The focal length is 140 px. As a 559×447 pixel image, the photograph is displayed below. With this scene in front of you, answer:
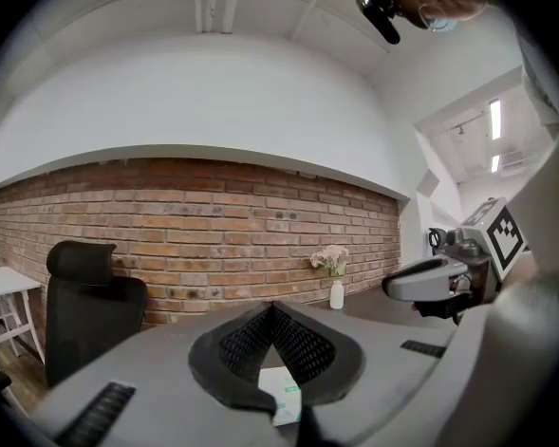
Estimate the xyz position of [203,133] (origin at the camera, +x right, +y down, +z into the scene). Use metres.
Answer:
(-0.296, -0.362, 0.471)

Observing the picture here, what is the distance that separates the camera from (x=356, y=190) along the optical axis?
2.994 ft

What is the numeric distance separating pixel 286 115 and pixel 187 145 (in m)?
0.49

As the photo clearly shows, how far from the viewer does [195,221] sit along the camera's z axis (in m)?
0.55

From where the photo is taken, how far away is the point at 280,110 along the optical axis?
62.1 cm

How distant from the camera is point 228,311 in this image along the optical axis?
0.08 m

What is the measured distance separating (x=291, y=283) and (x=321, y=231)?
12.38 inches

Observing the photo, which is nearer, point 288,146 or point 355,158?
point 288,146

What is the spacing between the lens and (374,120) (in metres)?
0.99

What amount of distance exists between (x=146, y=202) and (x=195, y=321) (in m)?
0.69

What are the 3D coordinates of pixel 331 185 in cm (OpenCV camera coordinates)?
(31.8, -23.1, 83.4)

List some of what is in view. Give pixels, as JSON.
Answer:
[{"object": "pack", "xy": [282, 402]}]

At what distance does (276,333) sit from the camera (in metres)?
0.09

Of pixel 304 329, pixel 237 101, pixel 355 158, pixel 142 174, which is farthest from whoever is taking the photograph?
pixel 355 158

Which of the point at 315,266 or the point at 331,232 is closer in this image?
the point at 315,266

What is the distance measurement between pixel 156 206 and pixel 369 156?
1235 mm

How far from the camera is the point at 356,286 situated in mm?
800

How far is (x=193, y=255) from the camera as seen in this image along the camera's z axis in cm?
52.2
